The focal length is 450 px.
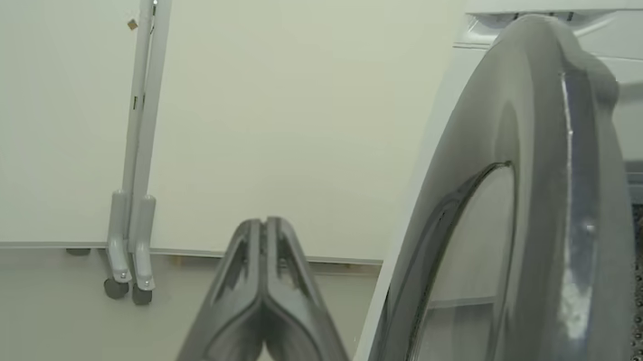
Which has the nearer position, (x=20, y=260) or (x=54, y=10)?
(x=54, y=10)

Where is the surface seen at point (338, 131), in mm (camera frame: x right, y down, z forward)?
(48, -149, 1372)

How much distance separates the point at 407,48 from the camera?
1.373 metres

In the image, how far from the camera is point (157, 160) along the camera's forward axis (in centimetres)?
117.9

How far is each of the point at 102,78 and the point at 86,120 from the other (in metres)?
0.121

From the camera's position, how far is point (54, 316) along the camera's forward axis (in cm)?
97.3

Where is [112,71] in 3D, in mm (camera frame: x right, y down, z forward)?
(-536, -280, 1090)

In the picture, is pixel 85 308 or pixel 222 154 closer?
pixel 85 308

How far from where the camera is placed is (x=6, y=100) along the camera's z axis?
1016 mm

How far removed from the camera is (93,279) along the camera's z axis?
117.1cm

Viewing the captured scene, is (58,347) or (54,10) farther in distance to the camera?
(54,10)

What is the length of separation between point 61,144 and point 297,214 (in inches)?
27.76

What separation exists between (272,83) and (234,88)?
4.25 inches

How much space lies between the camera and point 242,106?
1222mm

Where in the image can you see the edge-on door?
(558, 255)

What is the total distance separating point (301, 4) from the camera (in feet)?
3.899

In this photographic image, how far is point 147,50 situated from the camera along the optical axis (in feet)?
3.594

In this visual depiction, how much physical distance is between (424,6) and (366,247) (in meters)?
0.788
